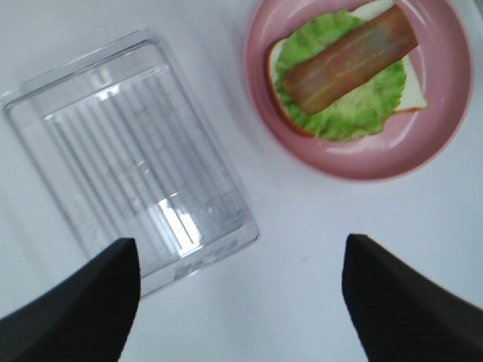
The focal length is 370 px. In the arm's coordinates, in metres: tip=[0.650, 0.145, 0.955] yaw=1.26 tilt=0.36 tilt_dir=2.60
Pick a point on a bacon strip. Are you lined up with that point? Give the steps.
Bacon strip: pixel (363, 53)
Spot straight below the gripper: (213, 195)
Gap right in the picture: about 0.127 m
Gap up in the picture: about 0.129 m
Picture right, in the arm's axes = (cos(yaw), sin(yaw)) = (cos(1.26), sin(1.26)) = (0.306, 0.952)
Picture up, in the arm's axes = (-sin(yaw), cos(yaw)) = (-0.952, 0.306)
Move = gap right * picture right + gap up * picture up = 0.127 * (0.306, 0.952) + 0.129 * (-0.952, 0.306) = (-0.084, 0.160) m
New position = tip + move = (0.650, 0.145) + (-0.084, 0.160) = (0.566, 0.305) m
Length of the move = sqrt((-0.084)^2 + 0.160^2) = 0.181 m
Lined up (within 0.02 m)? 0.181 >= 0.02, so no
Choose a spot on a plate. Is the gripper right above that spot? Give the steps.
Plate: pixel (413, 137)
Spot straight below the gripper: (213, 195)
Gap right in the picture: about 0.188 m
Gap up in the picture: about 0.058 m
Picture right, in the arm's axes = (cos(yaw), sin(yaw)) = (cos(1.26), sin(1.26)) = (0.306, 0.952)
Picture up, in the arm's axes = (-sin(yaw), cos(yaw)) = (-0.952, 0.306)
Move = gap right * picture right + gap up * picture up = 0.188 * (0.306, 0.952) + 0.058 * (-0.952, 0.306) = (0.002, 0.197) m
New position = tip + move = (0.650, 0.145) + (0.002, 0.197) = (0.652, 0.342) m
Length of the move = sqrt(0.002^2 + 0.197^2) = 0.197 m
Lined up (within 0.02 m)? 0.197 >= 0.02, so no
